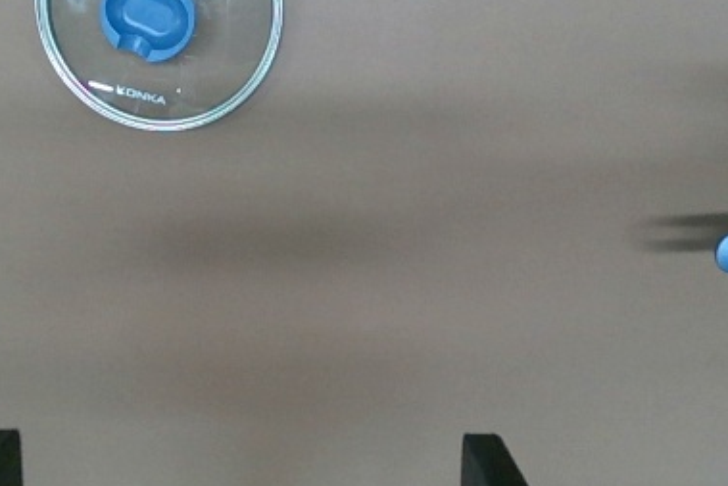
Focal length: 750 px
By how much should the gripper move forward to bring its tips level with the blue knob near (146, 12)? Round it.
33 cm

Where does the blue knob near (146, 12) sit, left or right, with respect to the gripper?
left

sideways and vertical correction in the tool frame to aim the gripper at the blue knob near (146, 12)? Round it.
8 cm left, 13 cm up

